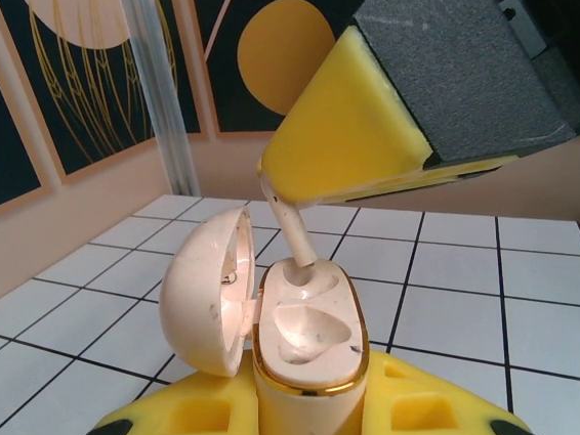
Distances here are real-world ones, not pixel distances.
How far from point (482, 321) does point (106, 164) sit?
1.992 feet

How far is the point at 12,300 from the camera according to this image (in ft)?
1.72

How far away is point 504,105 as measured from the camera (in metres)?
0.09

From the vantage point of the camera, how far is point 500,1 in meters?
0.09

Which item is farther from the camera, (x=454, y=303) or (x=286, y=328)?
(x=454, y=303)

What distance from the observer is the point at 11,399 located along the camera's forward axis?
1.220 ft

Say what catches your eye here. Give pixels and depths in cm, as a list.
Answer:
- cream charging case [309, 391]: 6.6 cm

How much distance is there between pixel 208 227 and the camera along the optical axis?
0.09 m

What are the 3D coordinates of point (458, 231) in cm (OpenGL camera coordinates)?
(23.1, -2.0, -54.9)

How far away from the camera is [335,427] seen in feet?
0.23

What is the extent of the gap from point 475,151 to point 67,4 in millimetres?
700

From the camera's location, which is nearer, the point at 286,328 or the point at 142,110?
the point at 286,328

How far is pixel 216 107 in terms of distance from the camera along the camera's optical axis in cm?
75.4

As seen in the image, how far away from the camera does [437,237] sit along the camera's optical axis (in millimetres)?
540

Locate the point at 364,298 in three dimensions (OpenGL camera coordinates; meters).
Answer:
(0.082, -0.090, -0.445)

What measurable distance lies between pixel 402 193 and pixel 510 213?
6.68 inches

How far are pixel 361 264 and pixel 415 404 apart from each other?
1.452 ft

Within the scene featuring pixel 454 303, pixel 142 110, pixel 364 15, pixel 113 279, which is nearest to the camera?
pixel 364 15
